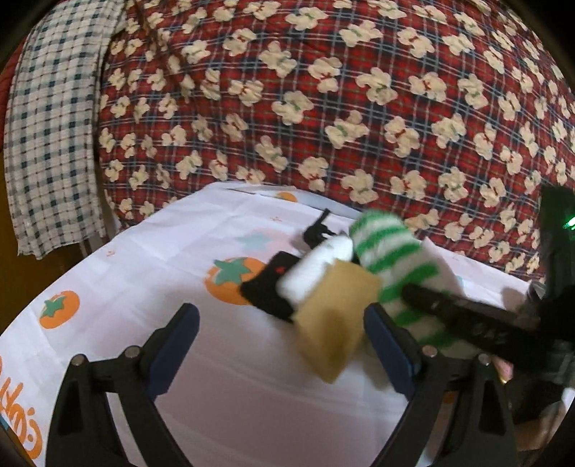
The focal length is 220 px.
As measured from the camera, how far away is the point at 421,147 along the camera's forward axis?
33.1 centimetres

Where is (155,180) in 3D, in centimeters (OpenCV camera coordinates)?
(-38.6, -16.3, 55.4)

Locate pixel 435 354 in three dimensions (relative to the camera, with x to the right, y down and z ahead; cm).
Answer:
(6.0, 4.7, 6.4)

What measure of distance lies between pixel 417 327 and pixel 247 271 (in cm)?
19.1

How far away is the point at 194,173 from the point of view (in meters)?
0.533

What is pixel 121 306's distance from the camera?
164 mm

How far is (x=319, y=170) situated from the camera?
1.383 ft

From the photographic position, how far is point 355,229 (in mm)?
247

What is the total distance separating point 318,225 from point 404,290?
0.472 feet

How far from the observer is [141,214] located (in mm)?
594

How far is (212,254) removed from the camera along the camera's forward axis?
272mm

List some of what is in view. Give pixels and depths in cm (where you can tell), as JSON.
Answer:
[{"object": "white fruit-print cloth", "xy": [150, 273], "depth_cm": 21.4}, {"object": "checked towel", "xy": [49, 118]}, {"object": "tan sponge", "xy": [334, 323]}, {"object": "sock", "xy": [392, 259], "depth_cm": 19.2}, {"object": "black cloth", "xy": [266, 291], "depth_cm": 21.1}, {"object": "red floral quilt", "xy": [323, 89], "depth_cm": 33.3}]

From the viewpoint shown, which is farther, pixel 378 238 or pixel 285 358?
pixel 378 238

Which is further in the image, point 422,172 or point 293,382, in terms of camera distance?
point 422,172

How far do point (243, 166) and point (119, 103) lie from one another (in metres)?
0.487

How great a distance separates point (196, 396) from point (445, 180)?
49.3 cm

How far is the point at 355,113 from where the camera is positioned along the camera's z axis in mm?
340

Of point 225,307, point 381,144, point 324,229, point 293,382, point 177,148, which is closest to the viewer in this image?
point 293,382
